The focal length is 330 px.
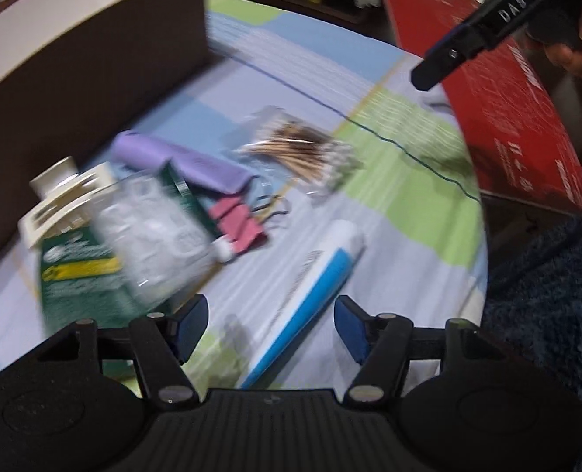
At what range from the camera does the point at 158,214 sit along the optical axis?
0.199m

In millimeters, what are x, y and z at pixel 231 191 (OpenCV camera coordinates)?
(-41, -30, 219)

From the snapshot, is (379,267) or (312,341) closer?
(312,341)

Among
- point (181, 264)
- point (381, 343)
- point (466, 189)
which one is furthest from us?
point (466, 189)

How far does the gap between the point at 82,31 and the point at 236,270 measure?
20.8 centimetres

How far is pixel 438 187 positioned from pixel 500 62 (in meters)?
0.578

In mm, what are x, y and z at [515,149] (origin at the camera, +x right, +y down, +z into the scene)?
(374, -136, 431)

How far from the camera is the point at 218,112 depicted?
0.278 meters

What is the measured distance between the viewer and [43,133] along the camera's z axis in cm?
18.5

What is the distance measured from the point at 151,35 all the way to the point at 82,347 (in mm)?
255

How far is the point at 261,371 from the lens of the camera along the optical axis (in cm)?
16.3

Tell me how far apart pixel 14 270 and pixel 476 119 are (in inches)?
24.95

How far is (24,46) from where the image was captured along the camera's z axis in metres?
0.261

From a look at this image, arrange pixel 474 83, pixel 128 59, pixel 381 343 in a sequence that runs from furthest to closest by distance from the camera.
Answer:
pixel 474 83
pixel 128 59
pixel 381 343

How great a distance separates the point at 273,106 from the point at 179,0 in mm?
134

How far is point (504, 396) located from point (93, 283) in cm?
21.5

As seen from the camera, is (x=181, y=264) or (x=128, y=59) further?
(x=128, y=59)

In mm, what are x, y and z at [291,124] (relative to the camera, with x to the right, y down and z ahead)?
(1, -90, 254)

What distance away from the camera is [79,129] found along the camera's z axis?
8.49 inches

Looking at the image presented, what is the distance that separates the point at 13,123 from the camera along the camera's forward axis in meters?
0.155

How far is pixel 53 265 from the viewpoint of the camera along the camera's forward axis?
174mm

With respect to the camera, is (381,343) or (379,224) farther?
(379,224)

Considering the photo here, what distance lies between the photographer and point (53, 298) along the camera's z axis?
162mm
